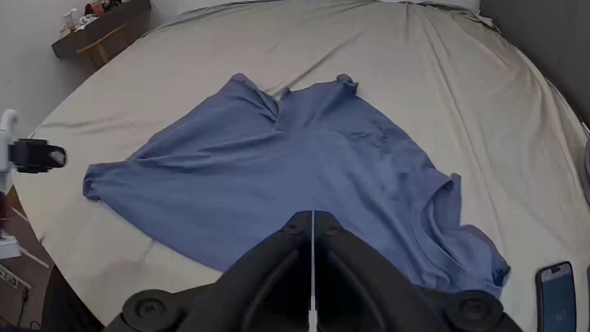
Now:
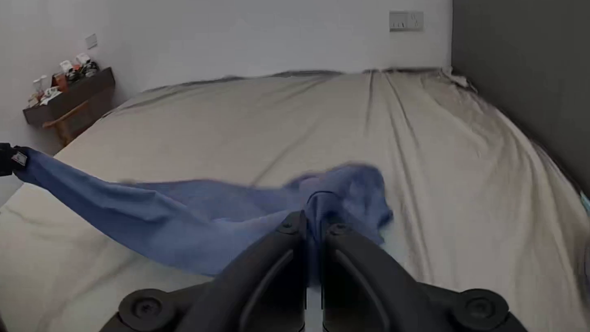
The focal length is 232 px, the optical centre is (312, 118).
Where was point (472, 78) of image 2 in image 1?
[497, 20]
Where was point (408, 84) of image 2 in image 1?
[440, 15]
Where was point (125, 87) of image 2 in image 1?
[161, 11]
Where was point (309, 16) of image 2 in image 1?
out of view
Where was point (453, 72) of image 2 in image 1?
[481, 14]
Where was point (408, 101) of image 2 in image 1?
[440, 27]
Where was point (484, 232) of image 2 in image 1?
[503, 118]
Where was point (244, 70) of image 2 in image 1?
out of view
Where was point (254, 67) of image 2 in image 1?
out of view
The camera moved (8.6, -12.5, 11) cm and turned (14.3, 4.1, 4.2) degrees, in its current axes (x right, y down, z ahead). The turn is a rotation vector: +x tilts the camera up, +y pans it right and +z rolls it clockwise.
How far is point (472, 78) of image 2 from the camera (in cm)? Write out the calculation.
Same point in image 1: (497, 20)
Lens distortion: too large to triangulate
Estimated depth ≈ 83.7 cm
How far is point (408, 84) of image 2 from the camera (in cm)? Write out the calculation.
Same point in image 1: (440, 15)
Lens distortion: too large to triangulate
Estimated depth ≈ 95.2 cm
